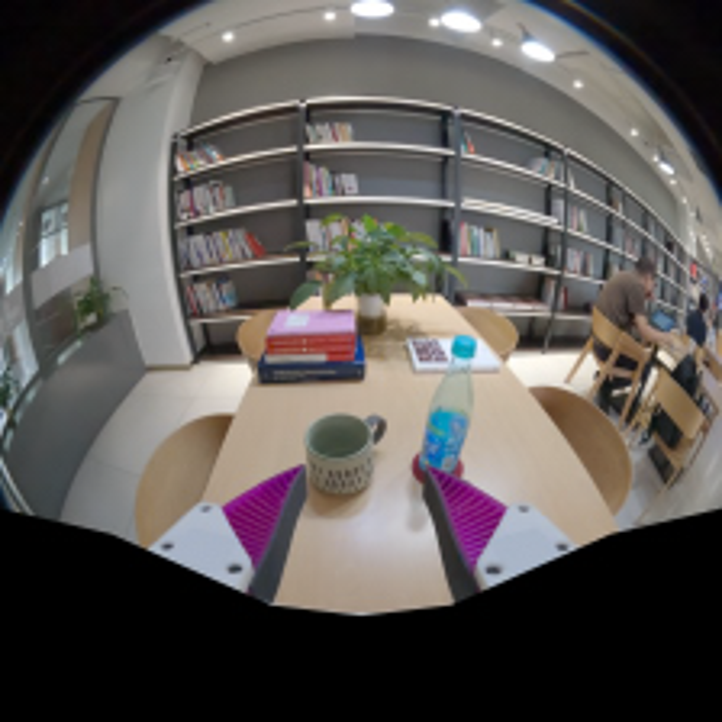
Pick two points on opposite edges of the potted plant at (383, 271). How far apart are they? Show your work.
True span ≈ 33.4 cm
Edge pixels: (365, 331), (398, 226)
Apparent span = √((398 − 365)² + (331 − 226)²) = 110 px
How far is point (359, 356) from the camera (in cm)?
66.7
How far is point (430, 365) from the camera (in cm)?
68.5
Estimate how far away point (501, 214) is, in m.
1.724
